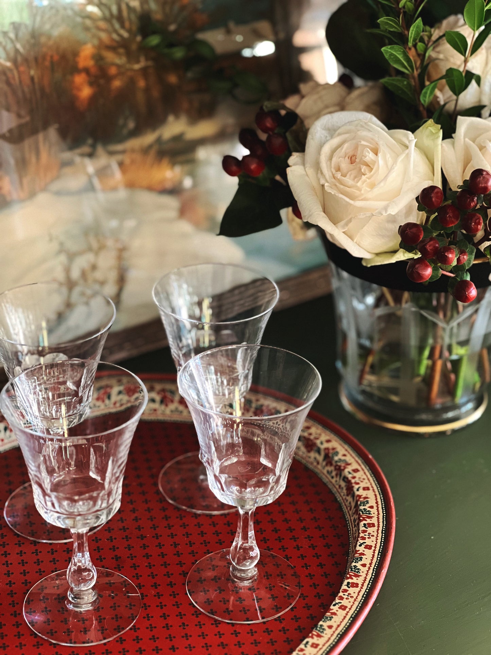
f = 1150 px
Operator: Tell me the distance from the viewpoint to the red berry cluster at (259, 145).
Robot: ~737 mm
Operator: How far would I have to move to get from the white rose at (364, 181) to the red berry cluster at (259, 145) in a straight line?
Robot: ~103 mm
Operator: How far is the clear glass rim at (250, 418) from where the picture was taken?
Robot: ~621 mm
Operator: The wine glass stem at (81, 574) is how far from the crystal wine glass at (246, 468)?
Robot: ~115 mm
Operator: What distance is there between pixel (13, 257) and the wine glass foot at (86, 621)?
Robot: ~274 mm
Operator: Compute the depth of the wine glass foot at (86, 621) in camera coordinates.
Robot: ~659 mm
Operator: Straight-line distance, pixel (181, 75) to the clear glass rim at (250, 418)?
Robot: ~327 mm
